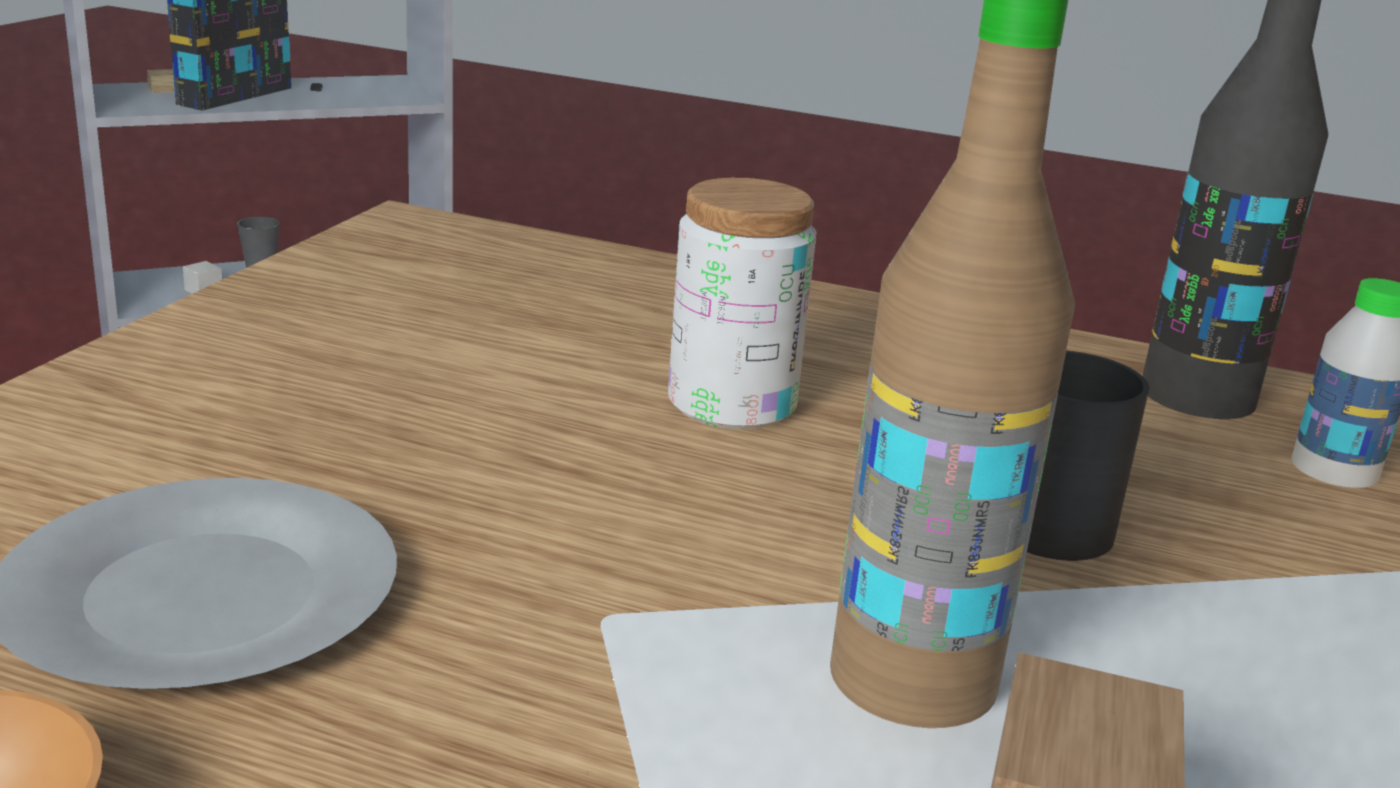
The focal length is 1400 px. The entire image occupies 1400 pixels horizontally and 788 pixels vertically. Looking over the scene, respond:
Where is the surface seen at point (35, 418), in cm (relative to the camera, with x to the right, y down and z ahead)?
(-37.8, 1.4, 79.6)

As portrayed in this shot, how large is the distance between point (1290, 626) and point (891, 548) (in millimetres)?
252

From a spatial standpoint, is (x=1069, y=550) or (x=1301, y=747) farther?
(x=1069, y=550)

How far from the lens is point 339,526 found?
0.69m

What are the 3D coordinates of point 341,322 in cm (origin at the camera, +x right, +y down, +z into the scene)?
(-24.5, -4.9, 95.5)

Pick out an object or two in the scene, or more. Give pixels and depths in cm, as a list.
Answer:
- jar [741,302]: 80.8 cm
- plate [192,582]: 65.1 cm

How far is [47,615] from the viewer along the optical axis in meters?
0.61

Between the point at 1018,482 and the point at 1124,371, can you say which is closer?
the point at 1018,482

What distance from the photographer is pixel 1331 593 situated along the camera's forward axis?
28.51 inches

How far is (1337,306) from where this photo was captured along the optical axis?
11.945 feet

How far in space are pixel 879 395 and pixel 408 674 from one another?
0.778ft

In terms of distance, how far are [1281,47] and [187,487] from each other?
2.206 feet

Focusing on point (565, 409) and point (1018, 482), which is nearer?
point (1018, 482)

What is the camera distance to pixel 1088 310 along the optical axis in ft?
11.40

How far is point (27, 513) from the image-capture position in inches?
27.67

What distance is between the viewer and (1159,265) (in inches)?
151.33

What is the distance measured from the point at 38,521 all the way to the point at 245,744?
0.22 m

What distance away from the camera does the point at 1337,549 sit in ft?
2.52
